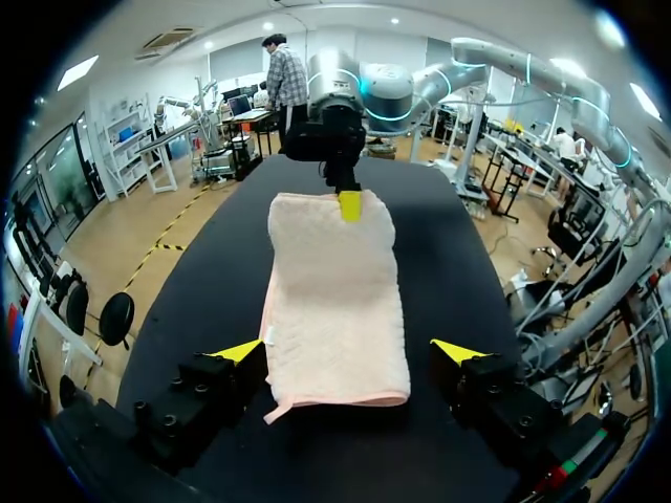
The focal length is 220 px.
Between the surface at [409, 415] and the surface at [504, 200], the one lying at greater depth is the surface at [504, 200].
Compared with the surface at [304, 135], the surface at [497, 246] is farther from the lens by 131.5 cm.
The surface at [430, 307] appears at a camera distance of 33.7 cm.
